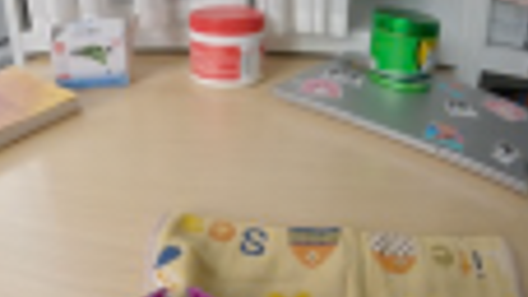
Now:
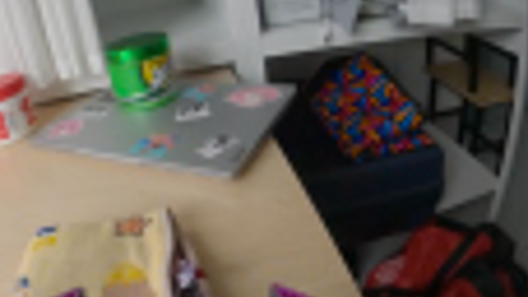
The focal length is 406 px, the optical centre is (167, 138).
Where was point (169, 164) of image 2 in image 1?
[468, 162]
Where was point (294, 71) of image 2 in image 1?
hidden
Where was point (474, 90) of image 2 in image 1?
out of view
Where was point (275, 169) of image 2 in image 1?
out of view
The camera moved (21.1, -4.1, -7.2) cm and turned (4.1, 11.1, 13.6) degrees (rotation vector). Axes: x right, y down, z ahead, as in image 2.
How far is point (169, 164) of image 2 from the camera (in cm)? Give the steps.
Match in image 1: (468, 162)
Lens distortion: too large to triangulate
Depth by eye ≈ 41.2 cm
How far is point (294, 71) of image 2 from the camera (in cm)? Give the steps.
Match in image 1: hidden, so can't triangulate
Depth by eye ≈ 112.9 cm
